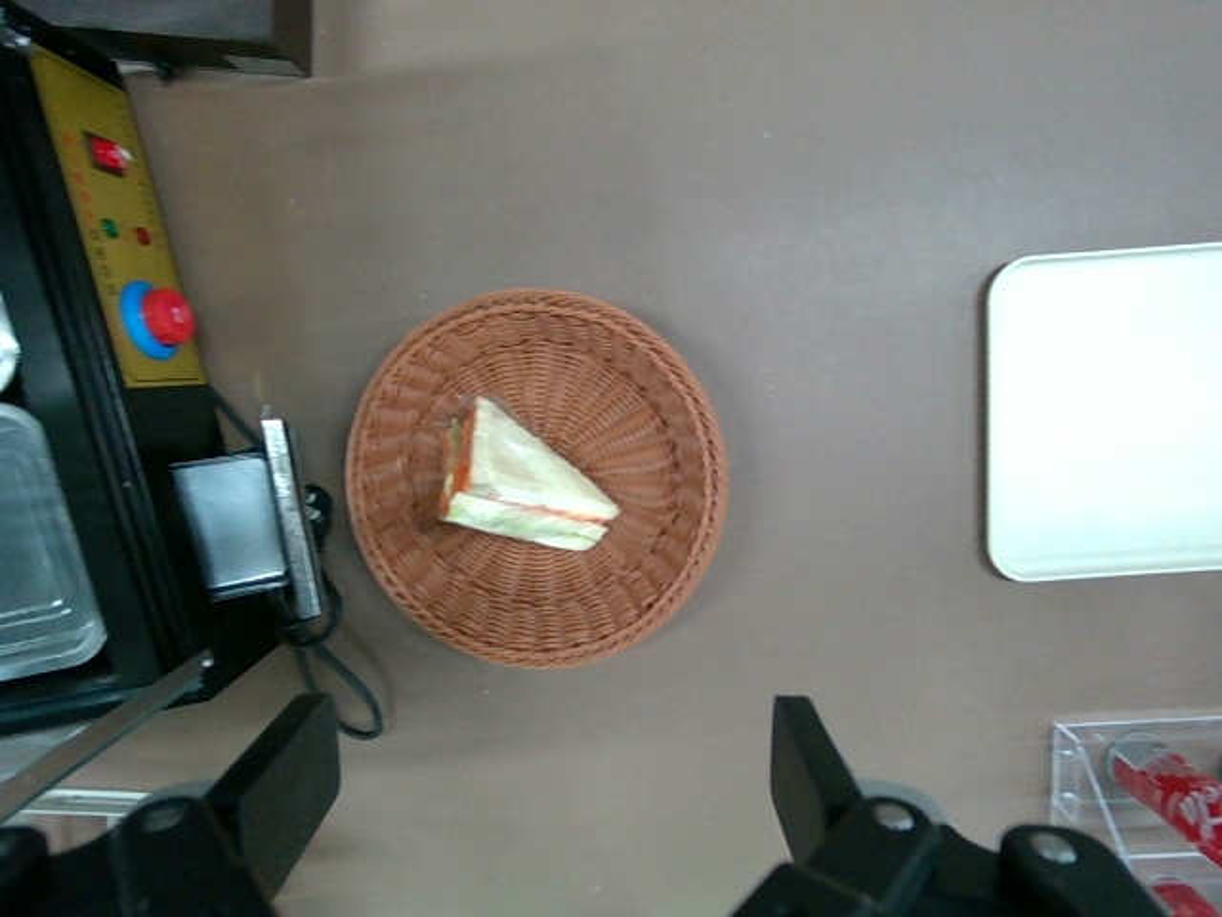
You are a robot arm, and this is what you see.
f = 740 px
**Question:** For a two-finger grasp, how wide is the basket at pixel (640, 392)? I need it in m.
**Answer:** about 0.290 m

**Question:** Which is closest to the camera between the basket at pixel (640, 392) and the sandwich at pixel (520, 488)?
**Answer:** the sandwich

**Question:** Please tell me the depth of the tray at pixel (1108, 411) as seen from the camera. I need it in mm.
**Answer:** about 599 mm

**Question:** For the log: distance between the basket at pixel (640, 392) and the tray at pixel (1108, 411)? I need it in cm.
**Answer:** about 38.2 cm

